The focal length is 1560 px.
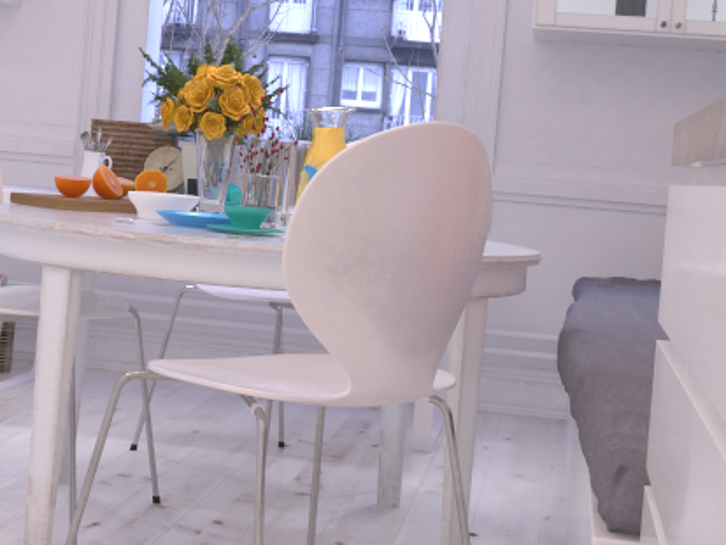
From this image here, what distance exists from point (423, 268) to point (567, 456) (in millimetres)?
1902

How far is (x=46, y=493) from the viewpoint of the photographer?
2749 mm

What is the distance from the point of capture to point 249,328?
208 inches

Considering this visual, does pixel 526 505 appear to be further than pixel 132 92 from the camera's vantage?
No

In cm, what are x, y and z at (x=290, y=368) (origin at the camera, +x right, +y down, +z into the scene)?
(-12, 15, 252)

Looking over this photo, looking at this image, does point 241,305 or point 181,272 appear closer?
point 181,272

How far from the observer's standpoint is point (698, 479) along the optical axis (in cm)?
111

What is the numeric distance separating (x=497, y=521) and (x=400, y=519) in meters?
0.23

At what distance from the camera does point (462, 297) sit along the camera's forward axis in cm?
238

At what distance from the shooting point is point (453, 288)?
232 cm

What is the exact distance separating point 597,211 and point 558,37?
588 millimetres

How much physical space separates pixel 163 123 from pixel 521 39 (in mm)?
2078

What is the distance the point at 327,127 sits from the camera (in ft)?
10.8

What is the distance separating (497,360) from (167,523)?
85.9 inches

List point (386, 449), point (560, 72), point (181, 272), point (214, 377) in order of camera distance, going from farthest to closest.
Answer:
point (560, 72) > point (386, 449) > point (181, 272) > point (214, 377)

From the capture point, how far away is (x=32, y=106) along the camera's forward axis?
213 inches

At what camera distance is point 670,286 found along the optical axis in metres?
1.53

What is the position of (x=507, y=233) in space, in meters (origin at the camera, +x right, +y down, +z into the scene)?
(0.48, -0.13, 5.21)

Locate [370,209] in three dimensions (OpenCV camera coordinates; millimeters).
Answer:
(10, -89, 2172)

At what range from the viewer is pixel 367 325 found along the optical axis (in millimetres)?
2210

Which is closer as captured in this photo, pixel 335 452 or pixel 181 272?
pixel 181 272

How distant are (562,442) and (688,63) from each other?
1332 mm

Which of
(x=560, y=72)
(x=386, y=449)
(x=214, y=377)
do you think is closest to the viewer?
(x=214, y=377)
